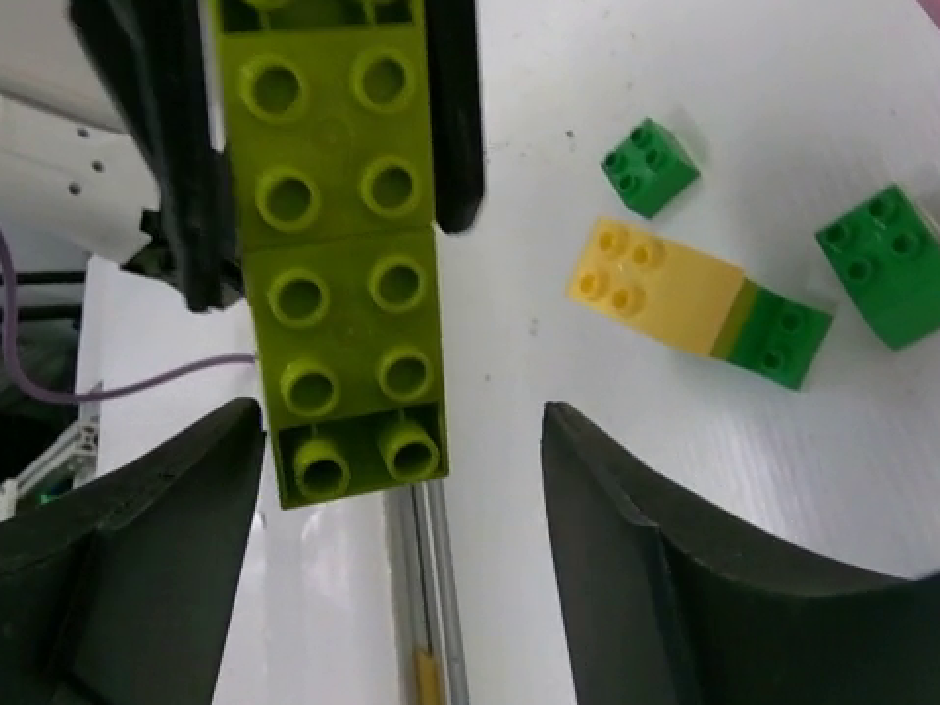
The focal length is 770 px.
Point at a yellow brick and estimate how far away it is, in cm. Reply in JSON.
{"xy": [676, 293], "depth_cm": 24.9}
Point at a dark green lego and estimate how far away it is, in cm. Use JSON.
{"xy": [907, 287], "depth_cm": 25.7}
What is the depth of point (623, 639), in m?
0.084
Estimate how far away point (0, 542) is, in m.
0.079
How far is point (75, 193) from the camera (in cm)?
42.2
